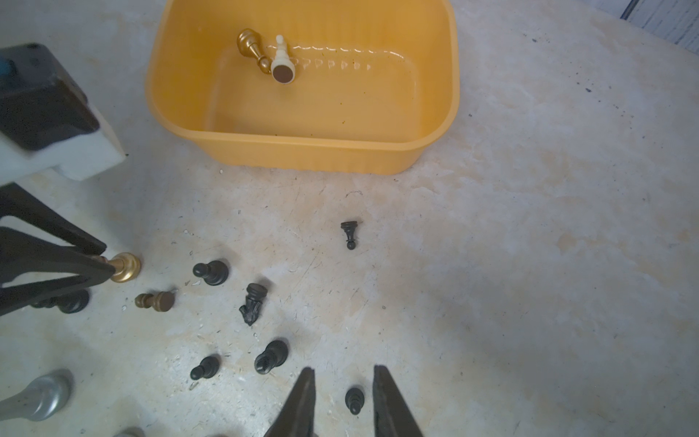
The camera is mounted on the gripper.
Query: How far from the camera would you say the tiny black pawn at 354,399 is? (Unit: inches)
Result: 7.5 inches or so.
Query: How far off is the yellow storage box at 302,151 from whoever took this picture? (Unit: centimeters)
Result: Around 19.4 centimeters.
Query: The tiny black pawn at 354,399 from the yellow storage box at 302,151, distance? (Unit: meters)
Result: ~0.186 meters
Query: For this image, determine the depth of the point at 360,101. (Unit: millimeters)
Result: Looks like 257 millimeters.
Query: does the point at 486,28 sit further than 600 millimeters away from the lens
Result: no
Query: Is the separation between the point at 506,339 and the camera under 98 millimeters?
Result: no
